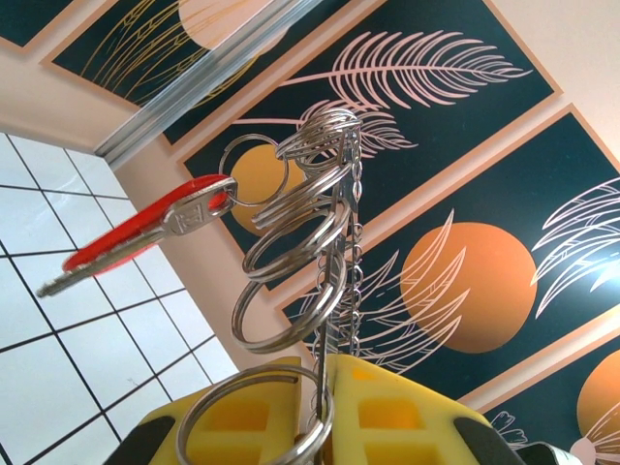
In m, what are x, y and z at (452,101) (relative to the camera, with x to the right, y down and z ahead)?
(0.254, -0.234, 0.668)

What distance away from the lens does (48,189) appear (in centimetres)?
54.0

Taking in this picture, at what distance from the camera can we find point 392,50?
685 millimetres

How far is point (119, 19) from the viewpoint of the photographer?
0.533 m

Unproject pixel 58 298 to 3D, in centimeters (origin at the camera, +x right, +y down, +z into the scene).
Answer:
(-29.0, 7.5, 44.1)

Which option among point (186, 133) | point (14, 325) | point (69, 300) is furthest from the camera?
point (186, 133)

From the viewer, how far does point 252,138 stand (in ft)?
2.423

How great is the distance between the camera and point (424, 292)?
0.685 metres

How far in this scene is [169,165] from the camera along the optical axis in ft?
2.512

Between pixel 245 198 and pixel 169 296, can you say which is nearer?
pixel 169 296

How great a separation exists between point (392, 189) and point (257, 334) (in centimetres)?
37.2

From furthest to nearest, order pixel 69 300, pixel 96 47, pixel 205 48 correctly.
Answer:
pixel 205 48, pixel 96 47, pixel 69 300

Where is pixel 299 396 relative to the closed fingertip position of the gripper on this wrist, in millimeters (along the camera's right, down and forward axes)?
(-3, -4, -23)

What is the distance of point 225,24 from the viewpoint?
26.43 inches

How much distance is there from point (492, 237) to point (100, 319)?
61.9 centimetres

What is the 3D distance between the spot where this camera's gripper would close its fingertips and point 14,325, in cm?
41.0

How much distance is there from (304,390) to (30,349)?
0.416 meters

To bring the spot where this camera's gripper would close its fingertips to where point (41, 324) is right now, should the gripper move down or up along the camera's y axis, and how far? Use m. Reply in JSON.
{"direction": "down", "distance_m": 0.060}

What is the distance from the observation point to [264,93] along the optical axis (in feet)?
2.404

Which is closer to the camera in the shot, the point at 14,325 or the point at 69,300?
the point at 14,325

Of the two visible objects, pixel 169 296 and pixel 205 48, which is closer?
pixel 169 296

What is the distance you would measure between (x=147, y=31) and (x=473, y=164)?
572 mm

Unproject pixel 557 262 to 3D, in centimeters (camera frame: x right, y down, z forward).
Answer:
(42.4, 4.7, 64.6)

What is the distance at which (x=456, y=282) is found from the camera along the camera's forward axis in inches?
26.57

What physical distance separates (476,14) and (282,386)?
774 millimetres

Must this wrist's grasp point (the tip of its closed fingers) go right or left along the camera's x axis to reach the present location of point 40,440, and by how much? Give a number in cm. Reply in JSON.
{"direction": "left", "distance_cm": 23.7}

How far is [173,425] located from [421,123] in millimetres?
694
